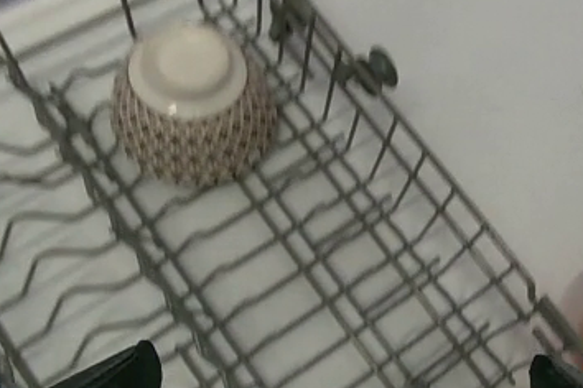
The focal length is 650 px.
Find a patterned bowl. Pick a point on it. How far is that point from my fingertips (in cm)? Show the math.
Where the fingertips would meet: at (342, 365), depth ≈ 14.9 cm
Patterned bowl: at (193, 107), depth ≈ 40.8 cm
Ahead = object depth − fingertip depth = 40.8 − 14.9 = 25.9 cm
Right of the fingertips ≈ -10.5 cm
Down from the fingertips ≈ -13.3 cm
Distance = √(ahead² + right² + down²) = √(25.9² + (-10.5)² + (-13.3)²) = 31.0 cm
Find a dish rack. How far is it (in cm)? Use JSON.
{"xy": [346, 326], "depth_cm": 44.8}
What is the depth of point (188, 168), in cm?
43.2
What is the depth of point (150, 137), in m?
0.42
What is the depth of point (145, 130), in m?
0.42
